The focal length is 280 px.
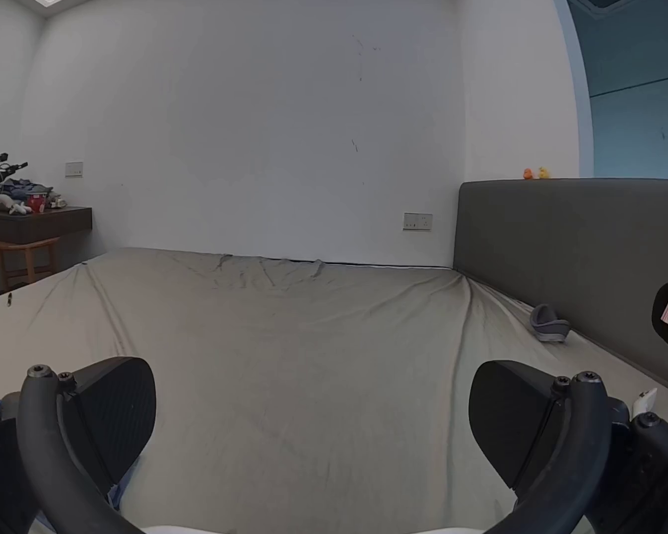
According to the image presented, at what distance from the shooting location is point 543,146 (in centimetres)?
87.7

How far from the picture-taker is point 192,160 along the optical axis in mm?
1321

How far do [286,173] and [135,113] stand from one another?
3.288 feet

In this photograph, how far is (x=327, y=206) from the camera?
4.848 ft

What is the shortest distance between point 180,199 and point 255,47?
0.97 meters

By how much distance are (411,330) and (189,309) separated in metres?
0.68

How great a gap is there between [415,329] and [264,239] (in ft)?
3.15

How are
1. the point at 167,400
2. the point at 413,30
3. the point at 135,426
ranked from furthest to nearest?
the point at 413,30 → the point at 167,400 → the point at 135,426

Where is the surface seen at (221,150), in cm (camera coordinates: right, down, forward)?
(-59.9, -61.1, 132.9)

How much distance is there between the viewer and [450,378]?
582mm

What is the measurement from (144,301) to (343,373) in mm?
678

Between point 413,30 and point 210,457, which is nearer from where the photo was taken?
point 210,457

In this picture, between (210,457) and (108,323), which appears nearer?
(210,457)

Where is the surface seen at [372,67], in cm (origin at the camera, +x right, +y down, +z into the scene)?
(24.0, -110.4, 130.4)

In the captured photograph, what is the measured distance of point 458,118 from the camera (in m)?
1.43

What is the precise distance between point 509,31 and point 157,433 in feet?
6.17

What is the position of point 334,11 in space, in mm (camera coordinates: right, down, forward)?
(30, -1477, 1180)

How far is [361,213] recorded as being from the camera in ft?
4.95

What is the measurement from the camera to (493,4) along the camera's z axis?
34.93 inches

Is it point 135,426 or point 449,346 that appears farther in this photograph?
point 449,346

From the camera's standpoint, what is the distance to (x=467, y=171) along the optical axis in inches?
58.05

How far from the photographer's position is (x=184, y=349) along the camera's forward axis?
1.970ft

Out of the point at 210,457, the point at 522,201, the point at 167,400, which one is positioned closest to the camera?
the point at 210,457
